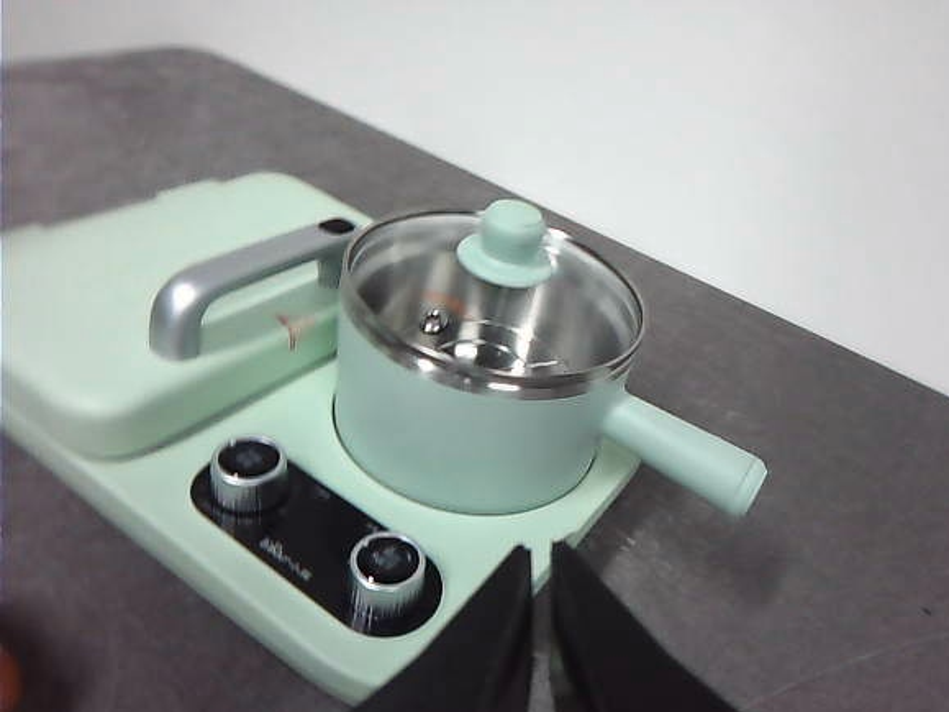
Question: What's the approach distance from the fingertips to the lid at pixel <494, 304>? Roughly is fine.
Answer: 30cm.

Question: How far must the jaws travel forward to reach the level of the mint-green knob at pixel <504, 255>? Roughly is fine.
Answer: 26cm.

Question: Does the extended centerline of the gripper come within 3cm of the mint-green knob at pixel <504, 255>?
Answer: Yep.

